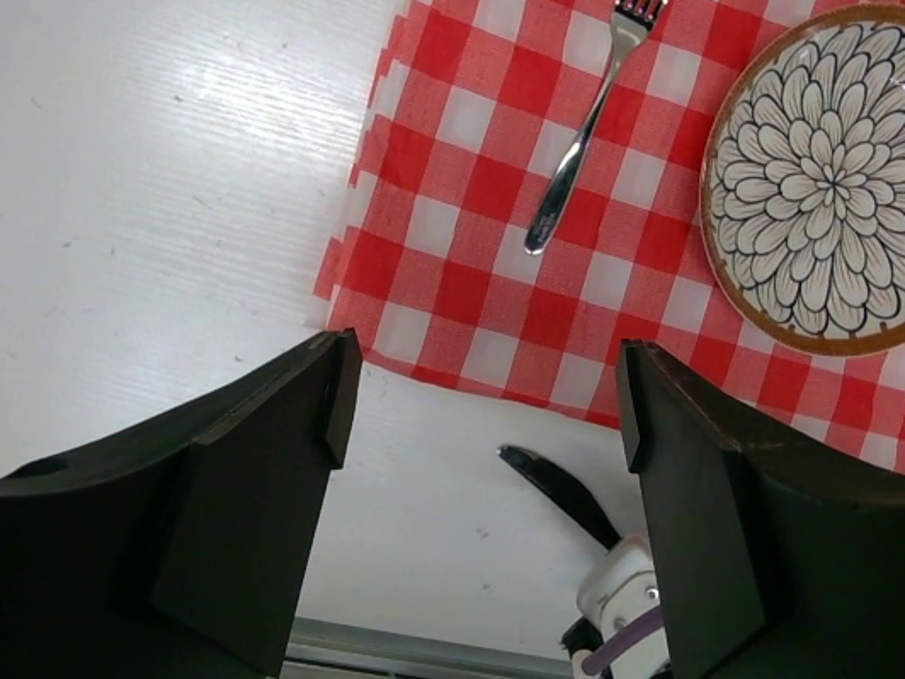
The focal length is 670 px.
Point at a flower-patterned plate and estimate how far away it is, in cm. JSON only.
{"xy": [859, 186], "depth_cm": 41.8}
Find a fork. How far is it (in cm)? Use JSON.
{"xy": [596, 101], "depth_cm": 38.4}
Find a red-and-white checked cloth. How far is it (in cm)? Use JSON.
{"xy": [460, 118], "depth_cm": 37.5}
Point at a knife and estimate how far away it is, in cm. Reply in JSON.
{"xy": [562, 489], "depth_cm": 43.5}
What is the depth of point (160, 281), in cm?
37.5
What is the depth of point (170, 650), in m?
0.079
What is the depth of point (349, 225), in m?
0.366
